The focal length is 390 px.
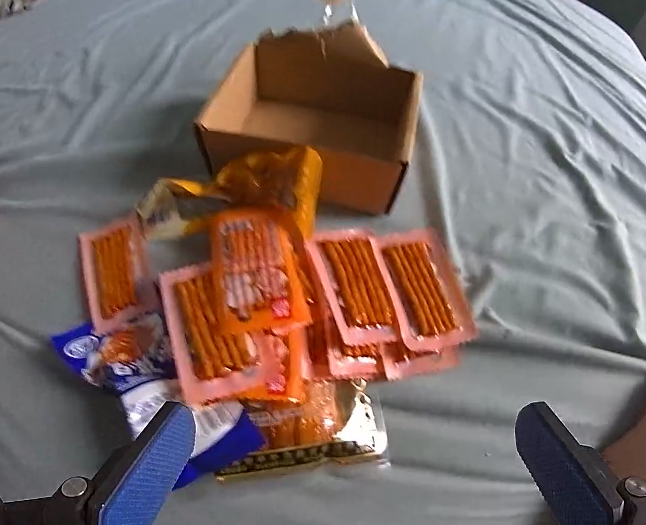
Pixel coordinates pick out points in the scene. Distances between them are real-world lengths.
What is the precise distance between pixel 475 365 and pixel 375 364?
2.84 inches

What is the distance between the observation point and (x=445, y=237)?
0.32 meters

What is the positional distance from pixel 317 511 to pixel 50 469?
0.711ft

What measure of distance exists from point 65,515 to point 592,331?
12.98 inches

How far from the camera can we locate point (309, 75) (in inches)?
13.95

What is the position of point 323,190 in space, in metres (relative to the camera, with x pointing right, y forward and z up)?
(0.000, 0.324, 0.061)

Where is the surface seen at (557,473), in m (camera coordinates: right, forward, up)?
(0.056, 0.071, -0.051)

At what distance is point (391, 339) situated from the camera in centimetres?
25.3

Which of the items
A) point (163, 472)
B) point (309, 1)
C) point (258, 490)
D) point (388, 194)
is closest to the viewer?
point (163, 472)

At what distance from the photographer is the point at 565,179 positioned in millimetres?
354

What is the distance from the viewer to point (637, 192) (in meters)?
0.33

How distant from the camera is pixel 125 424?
9.54 inches

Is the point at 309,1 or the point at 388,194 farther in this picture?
the point at 309,1

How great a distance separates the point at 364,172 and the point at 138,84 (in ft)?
1.08

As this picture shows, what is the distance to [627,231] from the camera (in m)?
0.30

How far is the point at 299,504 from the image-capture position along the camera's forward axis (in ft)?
0.67

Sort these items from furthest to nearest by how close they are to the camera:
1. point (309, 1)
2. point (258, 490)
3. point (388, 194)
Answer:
point (309, 1)
point (388, 194)
point (258, 490)

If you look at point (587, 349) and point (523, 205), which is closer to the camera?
point (587, 349)

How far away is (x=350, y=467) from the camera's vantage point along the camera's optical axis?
21.8cm

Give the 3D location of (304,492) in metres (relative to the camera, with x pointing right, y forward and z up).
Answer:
(-0.014, 0.210, -0.141)

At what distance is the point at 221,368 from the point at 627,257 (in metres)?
0.36

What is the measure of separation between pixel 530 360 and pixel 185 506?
0.26 metres

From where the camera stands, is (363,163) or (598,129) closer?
(363,163)
